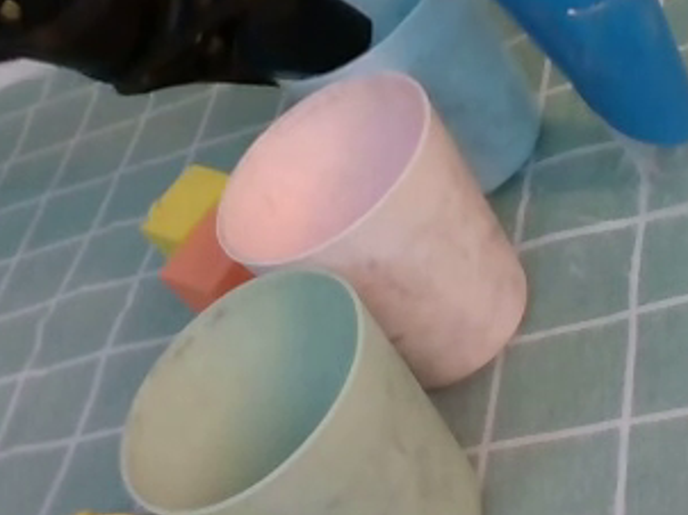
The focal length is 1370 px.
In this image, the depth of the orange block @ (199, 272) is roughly 51.0 cm.
